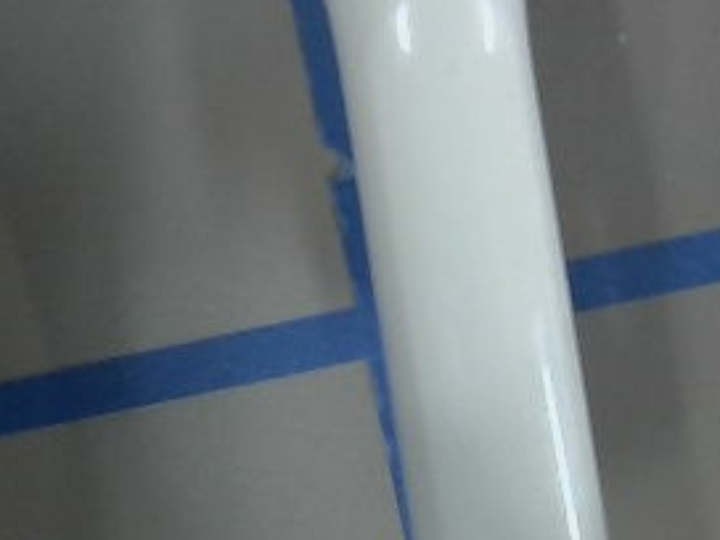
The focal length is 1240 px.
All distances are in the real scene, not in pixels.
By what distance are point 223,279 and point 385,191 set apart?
7.0 cm

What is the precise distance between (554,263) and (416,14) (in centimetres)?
3.3

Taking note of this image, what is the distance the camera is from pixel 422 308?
147mm

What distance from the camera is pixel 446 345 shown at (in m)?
0.15

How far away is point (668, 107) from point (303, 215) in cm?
6.4

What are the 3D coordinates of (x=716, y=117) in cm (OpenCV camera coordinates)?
(6.0, -2.6, 20.9)

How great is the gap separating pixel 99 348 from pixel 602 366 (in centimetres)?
8.8

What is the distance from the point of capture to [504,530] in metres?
0.14

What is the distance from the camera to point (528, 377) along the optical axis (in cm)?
14.5

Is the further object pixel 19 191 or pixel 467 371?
pixel 19 191

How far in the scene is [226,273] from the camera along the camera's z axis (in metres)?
0.21

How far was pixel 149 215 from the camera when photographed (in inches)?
8.26

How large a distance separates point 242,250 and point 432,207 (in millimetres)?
71

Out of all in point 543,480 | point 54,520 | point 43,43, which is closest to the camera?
point 543,480

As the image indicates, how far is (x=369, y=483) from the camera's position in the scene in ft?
0.73

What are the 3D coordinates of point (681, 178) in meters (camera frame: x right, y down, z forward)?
(0.055, -0.016, 0.211)

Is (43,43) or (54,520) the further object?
(54,520)

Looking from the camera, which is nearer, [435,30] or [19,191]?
[435,30]

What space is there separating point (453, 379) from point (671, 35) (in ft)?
0.29

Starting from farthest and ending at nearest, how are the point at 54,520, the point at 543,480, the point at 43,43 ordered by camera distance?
the point at 54,520 → the point at 43,43 → the point at 543,480

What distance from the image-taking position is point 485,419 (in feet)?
0.48

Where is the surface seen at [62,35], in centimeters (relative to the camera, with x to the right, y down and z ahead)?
(-4.7, -3.7, 20.2)

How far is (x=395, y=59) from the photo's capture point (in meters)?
0.15
